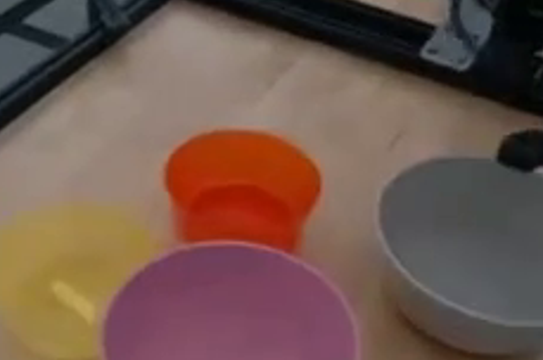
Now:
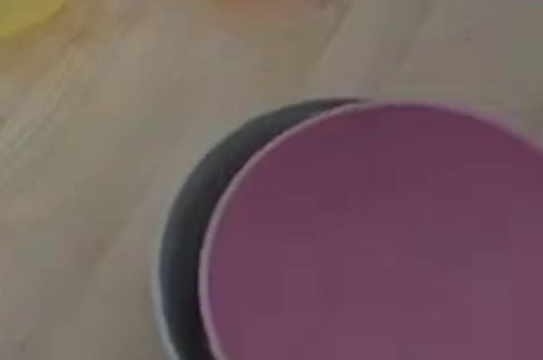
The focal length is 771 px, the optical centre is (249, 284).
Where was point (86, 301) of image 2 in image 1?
out of view
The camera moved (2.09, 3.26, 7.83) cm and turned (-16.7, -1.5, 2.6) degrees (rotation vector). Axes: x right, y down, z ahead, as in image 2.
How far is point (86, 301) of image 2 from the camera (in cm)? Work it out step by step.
Match in image 1: out of view, so can't triangulate
Depth by eye ≈ 35.6 cm
